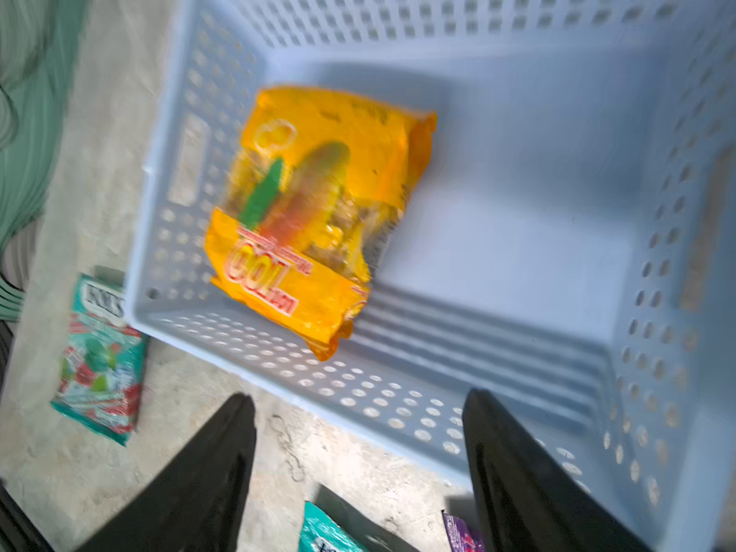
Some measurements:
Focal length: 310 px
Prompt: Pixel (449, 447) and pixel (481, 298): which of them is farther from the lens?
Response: Out of pixel (449, 447) and pixel (481, 298), the one further from the camera is pixel (481, 298).

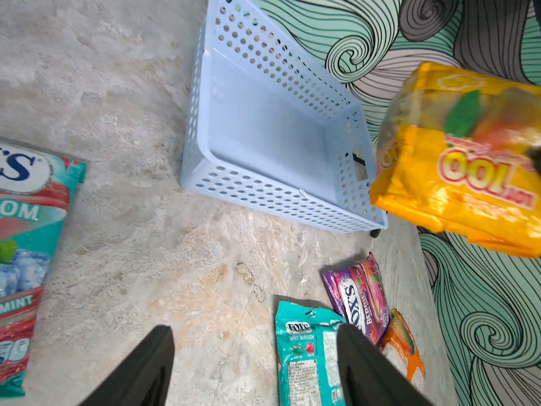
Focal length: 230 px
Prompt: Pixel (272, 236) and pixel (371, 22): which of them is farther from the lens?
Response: Out of pixel (272, 236) and pixel (371, 22), the one further from the camera is pixel (371, 22).

